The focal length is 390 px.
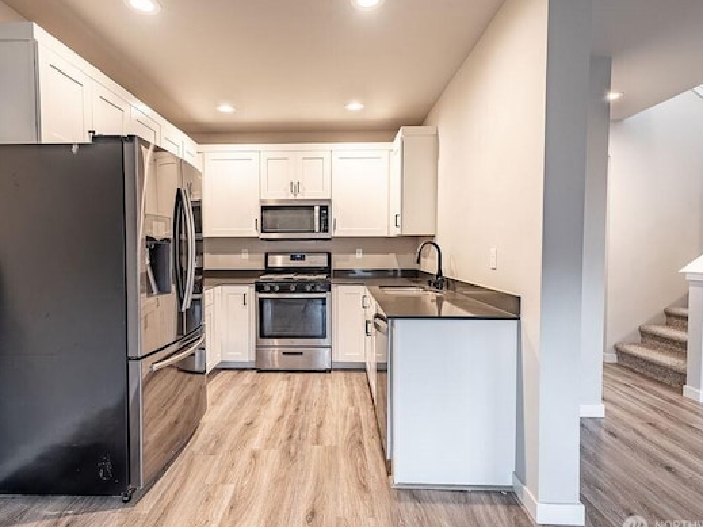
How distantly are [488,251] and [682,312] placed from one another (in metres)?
3.11

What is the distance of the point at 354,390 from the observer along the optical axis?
3365 mm

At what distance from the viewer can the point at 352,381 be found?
3624 mm

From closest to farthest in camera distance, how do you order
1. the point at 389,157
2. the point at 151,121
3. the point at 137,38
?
1. the point at 137,38
2. the point at 151,121
3. the point at 389,157

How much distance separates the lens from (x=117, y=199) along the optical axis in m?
1.74

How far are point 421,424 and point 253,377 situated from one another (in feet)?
6.99

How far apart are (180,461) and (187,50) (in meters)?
2.54

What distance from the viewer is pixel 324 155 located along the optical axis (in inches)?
158

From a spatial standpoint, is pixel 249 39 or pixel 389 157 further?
pixel 389 157

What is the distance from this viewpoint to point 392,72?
2885 millimetres

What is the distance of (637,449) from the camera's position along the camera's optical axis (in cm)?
249

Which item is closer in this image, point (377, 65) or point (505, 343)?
point (505, 343)

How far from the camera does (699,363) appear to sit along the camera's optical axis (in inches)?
131

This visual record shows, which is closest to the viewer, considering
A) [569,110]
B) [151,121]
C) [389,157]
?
[569,110]

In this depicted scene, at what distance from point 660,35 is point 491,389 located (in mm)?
2403

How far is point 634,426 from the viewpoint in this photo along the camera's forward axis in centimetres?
281

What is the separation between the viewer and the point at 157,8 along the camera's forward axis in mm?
2017

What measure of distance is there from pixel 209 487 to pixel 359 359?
212 cm

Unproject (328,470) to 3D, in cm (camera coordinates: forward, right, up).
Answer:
(211, -13, -112)

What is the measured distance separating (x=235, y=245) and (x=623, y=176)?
423cm

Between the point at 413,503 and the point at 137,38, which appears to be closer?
the point at 413,503

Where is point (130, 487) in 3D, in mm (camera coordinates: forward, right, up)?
(1782, -1049, -1060)

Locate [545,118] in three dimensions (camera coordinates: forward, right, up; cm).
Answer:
(170, 80, 61)
